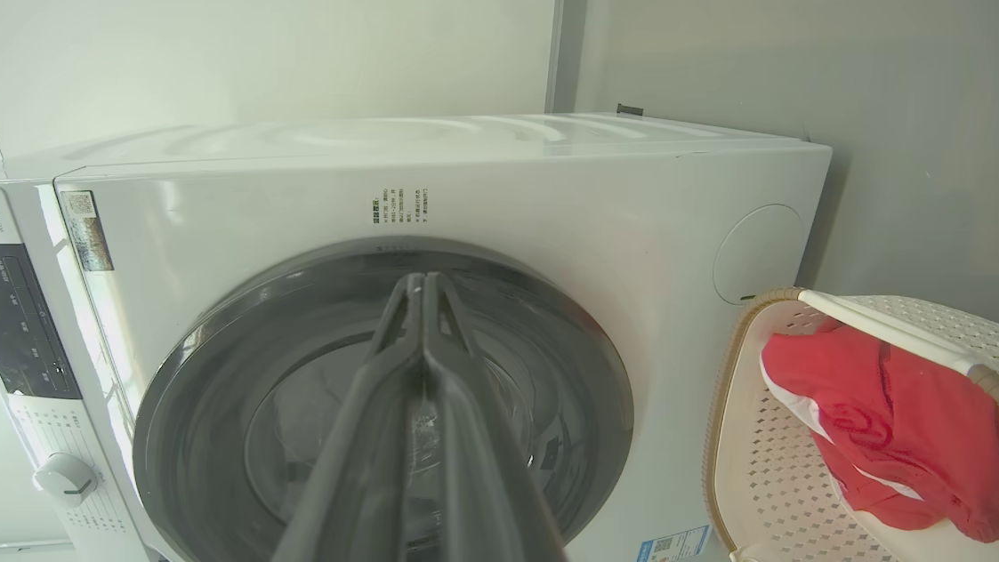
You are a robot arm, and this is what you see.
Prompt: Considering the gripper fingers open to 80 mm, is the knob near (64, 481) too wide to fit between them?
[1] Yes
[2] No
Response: [2] No

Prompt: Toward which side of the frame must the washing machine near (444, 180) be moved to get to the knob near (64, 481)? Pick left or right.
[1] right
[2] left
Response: [2] left

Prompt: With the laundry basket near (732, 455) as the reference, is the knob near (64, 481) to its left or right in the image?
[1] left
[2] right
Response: [1] left

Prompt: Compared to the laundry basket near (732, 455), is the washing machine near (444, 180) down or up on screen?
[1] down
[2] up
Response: [2] up

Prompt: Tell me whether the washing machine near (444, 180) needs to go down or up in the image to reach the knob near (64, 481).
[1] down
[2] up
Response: [1] down

